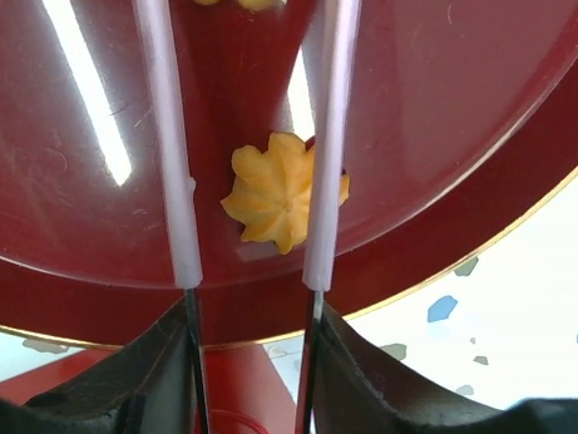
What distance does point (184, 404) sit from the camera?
0.108 metres

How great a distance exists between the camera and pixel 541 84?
6.63 inches

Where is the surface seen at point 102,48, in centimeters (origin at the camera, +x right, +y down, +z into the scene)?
(-5.5, -4.9, 14.3)

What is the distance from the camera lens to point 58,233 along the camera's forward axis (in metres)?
0.169

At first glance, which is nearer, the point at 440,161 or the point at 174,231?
the point at 174,231

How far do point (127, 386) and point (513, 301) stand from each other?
0.189 metres

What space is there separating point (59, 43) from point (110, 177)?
0.142 feet

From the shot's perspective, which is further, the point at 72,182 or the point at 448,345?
the point at 448,345

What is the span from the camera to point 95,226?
0.170 m

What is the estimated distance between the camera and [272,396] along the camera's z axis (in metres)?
0.190

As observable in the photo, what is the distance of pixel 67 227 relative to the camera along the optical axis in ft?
0.552

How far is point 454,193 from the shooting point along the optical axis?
18.0cm

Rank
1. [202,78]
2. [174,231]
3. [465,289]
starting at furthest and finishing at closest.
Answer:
[465,289], [202,78], [174,231]

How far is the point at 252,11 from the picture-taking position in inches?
5.71

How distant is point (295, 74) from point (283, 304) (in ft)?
0.262

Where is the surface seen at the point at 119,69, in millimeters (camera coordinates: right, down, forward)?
(-51, -44, 147)

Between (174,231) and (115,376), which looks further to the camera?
(174,231)

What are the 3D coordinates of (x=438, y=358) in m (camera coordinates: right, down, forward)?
(0.069, 0.066, 0.230)

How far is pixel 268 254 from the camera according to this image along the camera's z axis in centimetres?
18.5

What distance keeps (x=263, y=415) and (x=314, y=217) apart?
3.34 inches

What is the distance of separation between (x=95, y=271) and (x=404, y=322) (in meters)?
0.131

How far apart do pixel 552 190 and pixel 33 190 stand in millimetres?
168

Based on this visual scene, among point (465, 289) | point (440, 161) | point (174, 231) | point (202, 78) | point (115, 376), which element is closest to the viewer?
point (115, 376)
